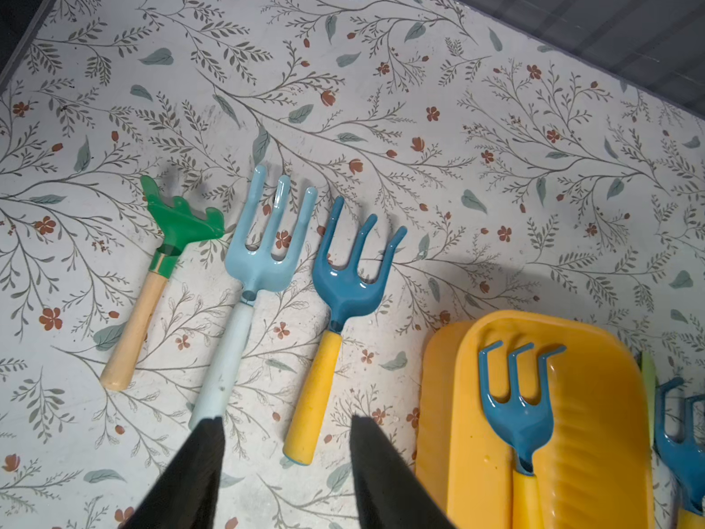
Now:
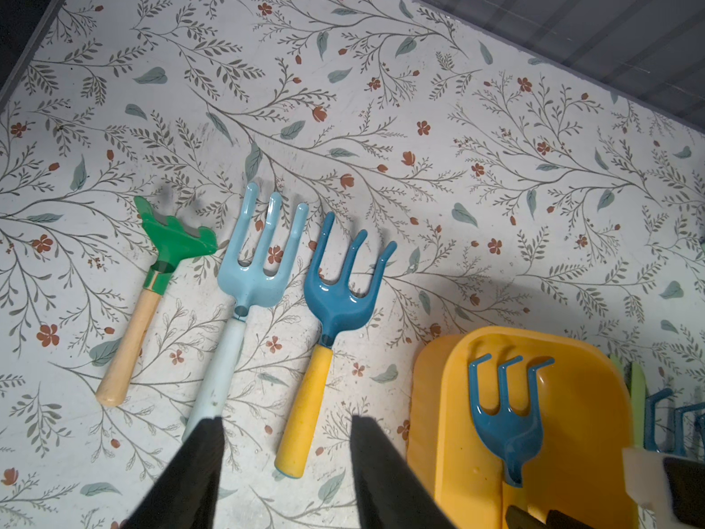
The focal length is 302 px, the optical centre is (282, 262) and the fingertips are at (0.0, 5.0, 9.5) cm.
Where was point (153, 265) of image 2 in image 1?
[159, 248]
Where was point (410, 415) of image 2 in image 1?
[420, 403]
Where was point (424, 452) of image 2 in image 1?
[435, 440]
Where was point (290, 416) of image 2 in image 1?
[298, 403]
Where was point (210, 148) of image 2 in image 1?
[217, 130]
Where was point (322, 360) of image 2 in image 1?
[330, 346]
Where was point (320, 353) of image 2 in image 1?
[329, 339]
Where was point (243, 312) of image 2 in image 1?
[250, 296]
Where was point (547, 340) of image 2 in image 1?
[560, 325]
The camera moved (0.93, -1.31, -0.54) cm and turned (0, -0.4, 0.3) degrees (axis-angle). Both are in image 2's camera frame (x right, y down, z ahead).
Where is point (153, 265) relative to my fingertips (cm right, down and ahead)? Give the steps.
Same point in image 1: (159, 248)
Lens distortion: small, but non-square pixels can throw off triangulation
Depth by eye ≈ 26.5 cm
Right of the camera = (x - centre x) × depth / focal length = (153 - 282) × 26.5 / 302 = -11.3 cm
Down from the camera = (y - centre y) × depth / focal length = (265 - 262) × 26.5 / 302 = 0.3 cm
From the fingertips = (right, down, depth) - fingertips = (-11.3, 0.3, 26.5) - (0.0, 5.0, 9.5) = (-11.3, -4.7, 17.0) cm
Between the fingers? no
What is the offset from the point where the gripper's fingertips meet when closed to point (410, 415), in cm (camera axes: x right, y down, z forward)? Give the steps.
Same point in image 1: (420, 403)
Lens distortion: small
With the camera's turn undone = (420, 403) rotated by (0, 0.4, -0.3) degrees = (423, 403)
Disparity in x = 423 - 410 = 13 px
Pixels from centre = 423 - 282 = 141 px
Depth = (focal length × move right - pixels from centre × move ahead) / disparity = (302 × 0.93 - 141 × (-0.54)) / 13 = (280.86 - (-76.14)) / 13 = 357 / 13 = 27.5 cm
Right of the camera ≈ 11.6 cm
Down from the camera ≈ 13.1 cm
From the fingertips = (right, down, depth) - fingertips = (11.6, 13.1, 27.5) - (0.0, 5.0, 9.5) = (11.6, 8.1, 18.0) cm
Between the fingers? no
